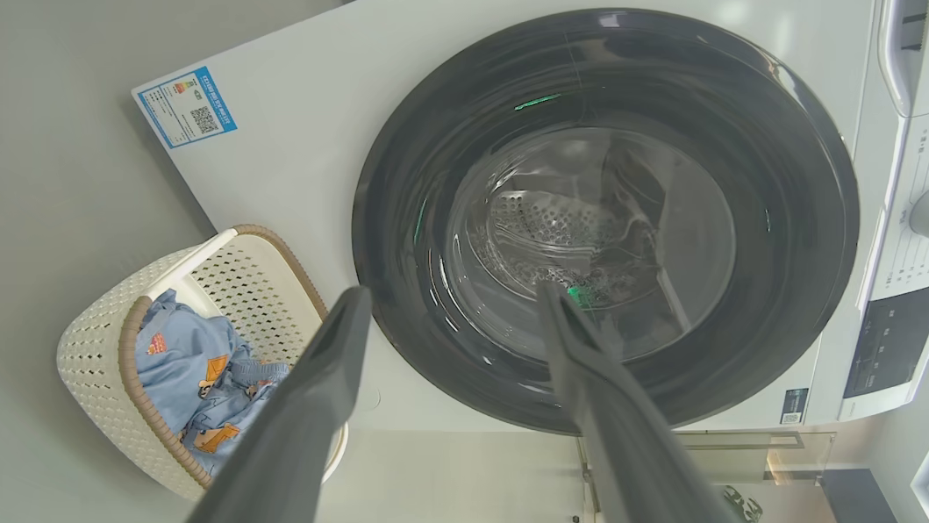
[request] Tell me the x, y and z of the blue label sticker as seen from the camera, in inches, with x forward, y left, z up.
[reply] (17.5, 10.7, 5.8)
